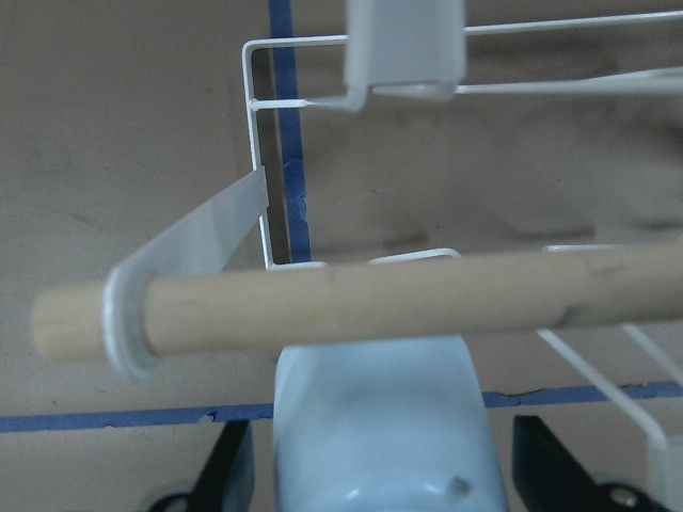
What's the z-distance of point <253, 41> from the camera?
9 inches
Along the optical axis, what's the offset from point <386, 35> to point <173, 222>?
7 inches
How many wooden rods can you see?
One
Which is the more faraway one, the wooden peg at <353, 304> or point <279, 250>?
point <279, 250>
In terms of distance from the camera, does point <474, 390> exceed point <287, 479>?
yep
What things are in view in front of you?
Wooden rod, white bracket, white wire frame, blue tape, pale smooth object, dark gripper fingers
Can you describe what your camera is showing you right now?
I see a round wooden rod passing through a white ring-ended bracket, above a white wire frame, a smooth pale object and a brown surface marked with blue tape.
